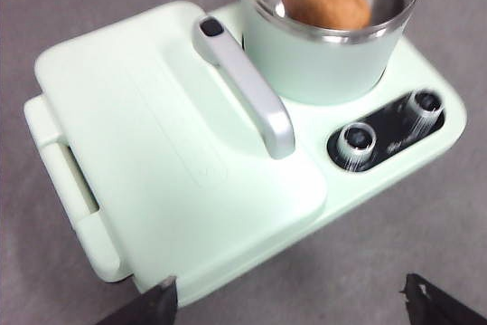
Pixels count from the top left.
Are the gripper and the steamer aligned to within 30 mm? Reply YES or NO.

NO

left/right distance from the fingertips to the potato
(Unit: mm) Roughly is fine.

26 mm right, more or less.

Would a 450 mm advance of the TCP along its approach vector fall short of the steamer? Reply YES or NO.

NO

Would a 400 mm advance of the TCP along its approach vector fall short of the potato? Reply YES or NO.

NO

